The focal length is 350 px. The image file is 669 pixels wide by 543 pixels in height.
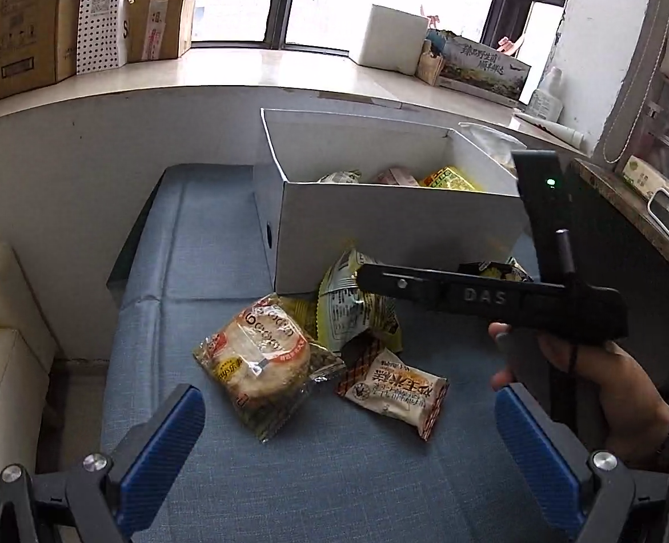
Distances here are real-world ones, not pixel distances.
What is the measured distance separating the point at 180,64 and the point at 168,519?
74.6cm

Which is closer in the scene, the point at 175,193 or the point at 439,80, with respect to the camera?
the point at 175,193

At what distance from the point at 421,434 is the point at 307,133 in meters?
0.377

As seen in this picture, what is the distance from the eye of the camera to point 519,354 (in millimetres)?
196

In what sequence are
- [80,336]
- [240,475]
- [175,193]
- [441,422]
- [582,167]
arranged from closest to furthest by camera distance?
1. [240,475]
2. [441,422]
3. [175,193]
4. [582,167]
5. [80,336]

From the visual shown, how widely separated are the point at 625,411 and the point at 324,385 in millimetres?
219

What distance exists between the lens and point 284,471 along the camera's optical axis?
0.694ft

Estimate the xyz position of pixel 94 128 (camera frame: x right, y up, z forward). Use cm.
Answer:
(-38.1, 22.8, 42.6)

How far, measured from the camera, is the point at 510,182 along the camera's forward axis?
38.7 cm

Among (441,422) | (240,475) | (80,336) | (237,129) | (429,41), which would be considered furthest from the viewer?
(429,41)

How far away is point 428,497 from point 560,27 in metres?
1.149

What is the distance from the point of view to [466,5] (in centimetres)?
87.5

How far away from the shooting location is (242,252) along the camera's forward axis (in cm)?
37.3

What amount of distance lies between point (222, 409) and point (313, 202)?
17.5 centimetres

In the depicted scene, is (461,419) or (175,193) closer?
(461,419)

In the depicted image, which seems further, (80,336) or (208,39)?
(208,39)

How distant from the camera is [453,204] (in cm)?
31.7

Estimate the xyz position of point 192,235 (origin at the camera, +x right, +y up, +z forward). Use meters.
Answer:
(-0.164, 0.042, 0.381)

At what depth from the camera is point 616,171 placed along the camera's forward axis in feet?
2.204

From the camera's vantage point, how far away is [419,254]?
354mm

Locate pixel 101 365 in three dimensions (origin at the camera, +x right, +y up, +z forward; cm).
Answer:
(-64.3, -24.8, 78.8)

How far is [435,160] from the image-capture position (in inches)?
20.15

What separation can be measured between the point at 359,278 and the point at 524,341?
0.114m
